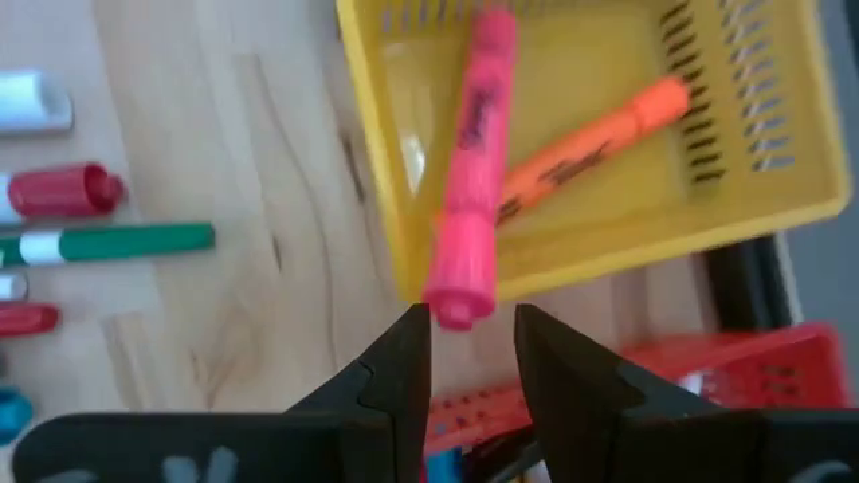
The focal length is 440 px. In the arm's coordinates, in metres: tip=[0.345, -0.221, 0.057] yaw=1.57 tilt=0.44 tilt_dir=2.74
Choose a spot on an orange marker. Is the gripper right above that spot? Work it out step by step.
Orange marker: pixel (592, 141)
Spot straight below the gripper: (466, 314)
Gap right in the image ≈ 0.061 m
Gap up in the image ≈ 0.061 m
Image right, in the arm's axes = (cos(yaw), sin(yaw)) = (cos(1.57), sin(1.57)) = (0.001, 1.000)
Image up, in the arm's axes = (-sin(yaw), cos(yaw)) = (-1.000, 0.001)
Move = gap right · image right + gap up · image up = 0.061 · (0.001, 1.000) + 0.061 · (-1.000, 0.001) = (-0.061, 0.061) m
New position = tip + move = (0.345, -0.221) + (-0.061, 0.061) = (0.284, -0.160) m
Distance to move = √((-0.061)² + 0.061²) = 0.086 m
Lined up (within 0.02 m)? 0.086 ≥ 0.02, so no
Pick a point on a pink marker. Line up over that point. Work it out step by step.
Pink marker: pixel (473, 160)
Spot straight below the gripper: (466, 314)
Gap right in the image ≈ 0.008 m
Gap up in the image ≈ 0.047 m
Image right, in the arm's axes = (cos(yaw), sin(yaw)) = (cos(1.57), sin(1.57)) = (0.001, 1.000)
Image up, in the arm's axes = (-sin(yaw), cos(yaw)) = (-1.000, 0.001)
Move = gap right · image right + gap up · image up = 0.008 · (0.001, 1.000) + 0.047 · (-1.000, 0.001) = (-0.047, 0.008) m
New position = tip + move = (0.345, -0.221) + (-0.047, 0.008) = (0.298, -0.213) m
Distance to move = √((-0.047)² + 0.008²) = 0.048 m
Lined up before moving (within 0.02 m)? 0.048 ≥ 0.02, so no
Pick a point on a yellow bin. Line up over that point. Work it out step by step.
Yellow bin: pixel (750, 201)
Spot straight below the gripper: (466, 314)
Gap right in the image ≈ 0.123 m
Gap up in the image ≈ 0.038 m
Image right, in the arm's axes = (cos(yaw), sin(yaw)) = (cos(1.57), sin(1.57)) = (0.001, 1.000)
Image up, in the arm's axes = (-sin(yaw), cos(yaw)) = (-1.000, 0.001)
Move = gap right · image right + gap up · image up = 0.123 · (0.001, 1.000) + 0.038 · (-1.000, 0.001) = (-0.038, 0.123) m
New position = tip + move = (0.345, -0.221) + (-0.038, 0.123) = (0.307, -0.098) m
Distance to move = √((-0.038)² + 0.123²) = 0.129 m
Lined up before moving (within 0.02 m)? 0.129 ≥ 0.02, so no
